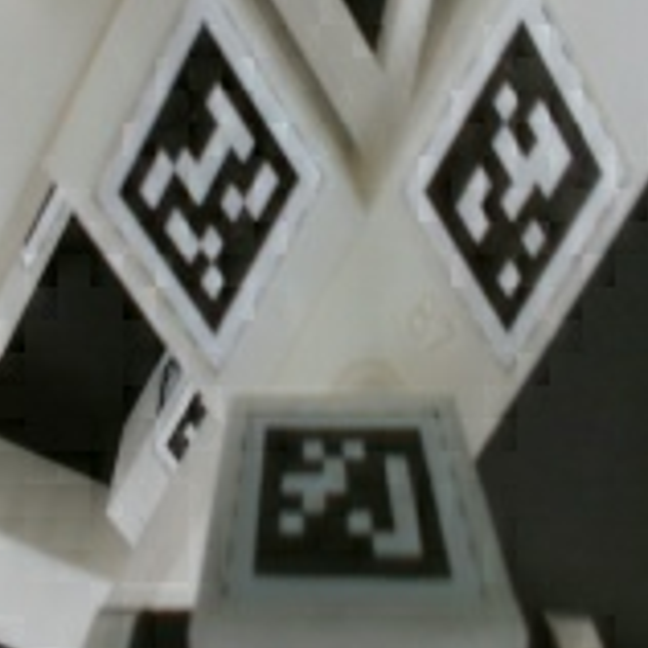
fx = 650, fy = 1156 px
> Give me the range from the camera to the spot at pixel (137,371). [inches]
8.0 in from the camera.
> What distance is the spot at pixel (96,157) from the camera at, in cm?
Somewhere near 9.6 cm.
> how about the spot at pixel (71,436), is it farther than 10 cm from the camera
Yes.
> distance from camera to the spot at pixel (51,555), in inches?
Approximately 6.9 in.
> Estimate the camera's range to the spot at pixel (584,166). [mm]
103 mm from the camera.
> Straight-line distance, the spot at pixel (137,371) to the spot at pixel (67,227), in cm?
Best guess: 3.3 cm.
